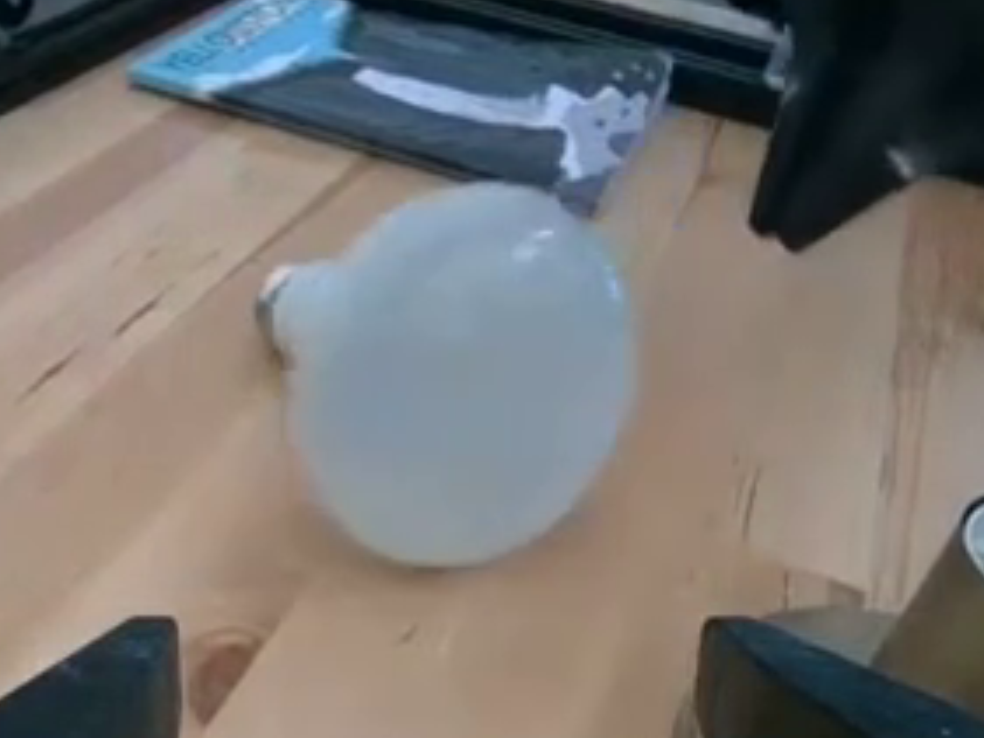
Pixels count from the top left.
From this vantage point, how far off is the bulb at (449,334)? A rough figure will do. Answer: ~26 centimeters.
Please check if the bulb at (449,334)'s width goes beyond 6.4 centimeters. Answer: Yes.
